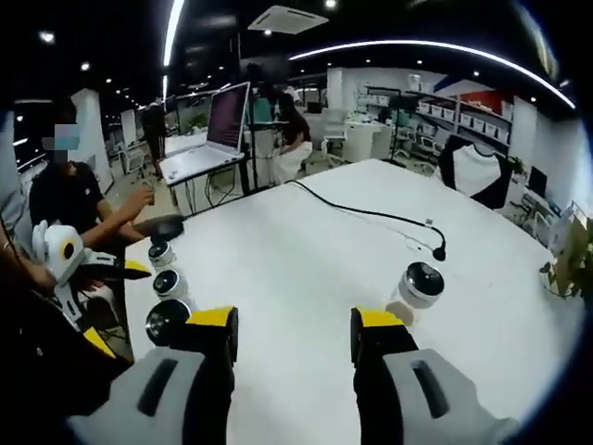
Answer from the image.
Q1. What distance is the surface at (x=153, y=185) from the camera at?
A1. 276.5 centimetres

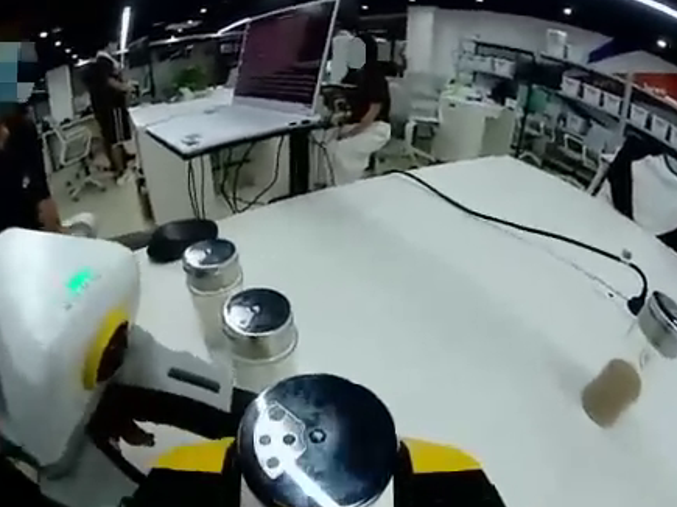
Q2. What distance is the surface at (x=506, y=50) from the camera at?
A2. 386.3 centimetres

